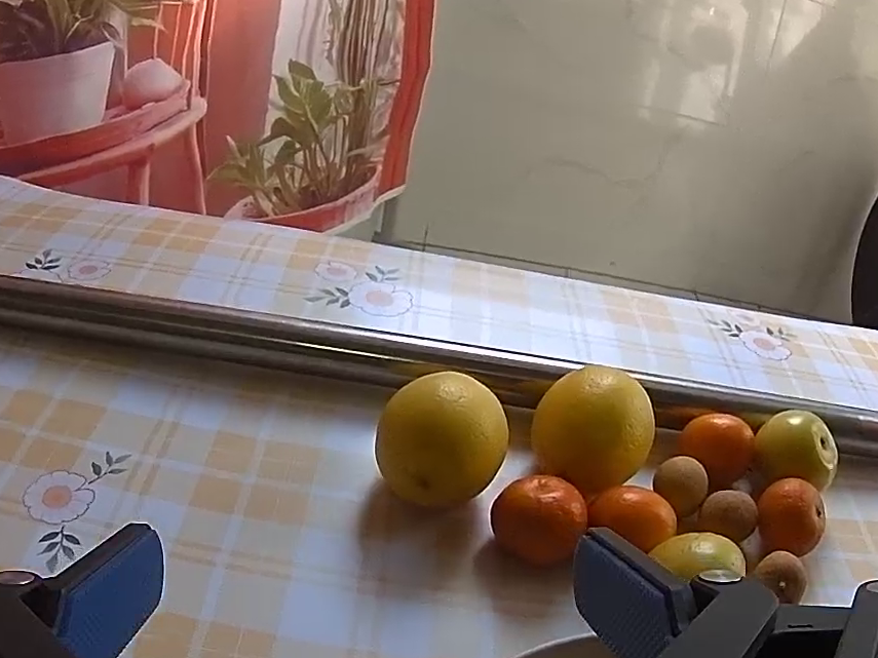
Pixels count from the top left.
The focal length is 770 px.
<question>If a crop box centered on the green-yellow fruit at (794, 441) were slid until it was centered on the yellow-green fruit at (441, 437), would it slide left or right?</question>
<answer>left</answer>
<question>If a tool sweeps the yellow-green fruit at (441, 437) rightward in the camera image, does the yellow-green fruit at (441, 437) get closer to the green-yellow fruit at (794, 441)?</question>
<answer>yes</answer>
